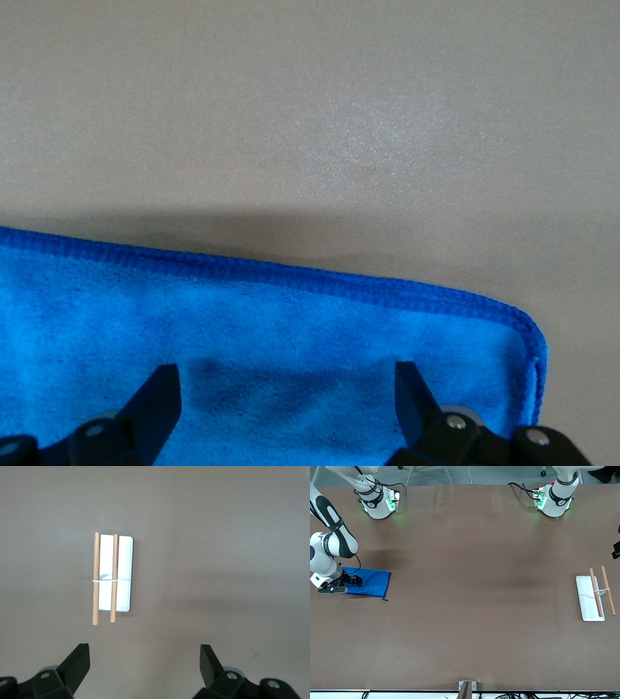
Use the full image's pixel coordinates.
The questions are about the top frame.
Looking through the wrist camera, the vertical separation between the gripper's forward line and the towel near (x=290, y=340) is 1.9 centimetres up.
